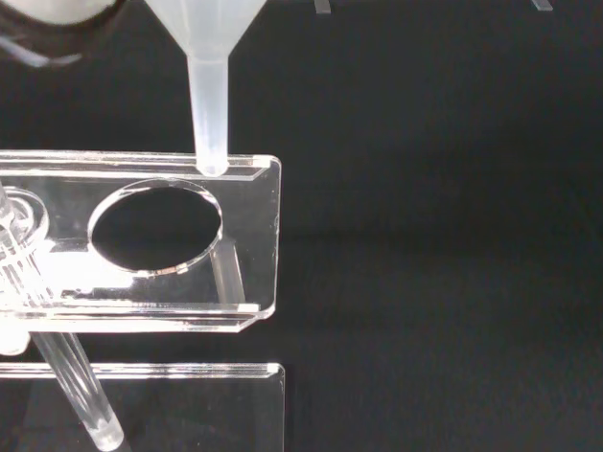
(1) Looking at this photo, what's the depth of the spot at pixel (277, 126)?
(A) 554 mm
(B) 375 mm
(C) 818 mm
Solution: (A) 554 mm
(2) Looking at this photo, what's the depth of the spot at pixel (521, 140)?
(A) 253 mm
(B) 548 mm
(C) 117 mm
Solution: (B) 548 mm
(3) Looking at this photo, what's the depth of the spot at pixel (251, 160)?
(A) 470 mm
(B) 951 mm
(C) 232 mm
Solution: (C) 232 mm
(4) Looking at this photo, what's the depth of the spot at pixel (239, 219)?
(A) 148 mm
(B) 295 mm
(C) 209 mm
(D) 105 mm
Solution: (C) 209 mm
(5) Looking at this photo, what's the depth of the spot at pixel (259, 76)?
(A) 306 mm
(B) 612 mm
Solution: (B) 612 mm
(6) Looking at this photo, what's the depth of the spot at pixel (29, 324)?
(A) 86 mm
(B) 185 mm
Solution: (B) 185 mm
